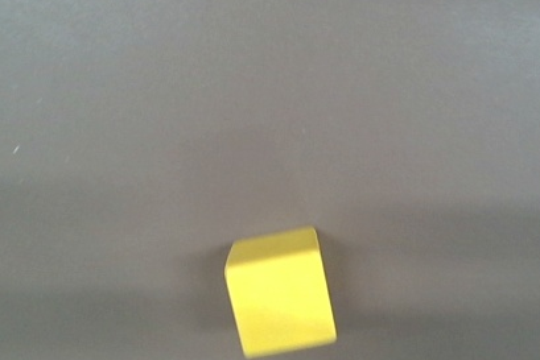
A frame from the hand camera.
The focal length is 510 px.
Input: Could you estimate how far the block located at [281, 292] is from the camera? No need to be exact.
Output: 260 millimetres
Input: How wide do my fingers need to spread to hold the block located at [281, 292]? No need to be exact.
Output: 50 millimetres
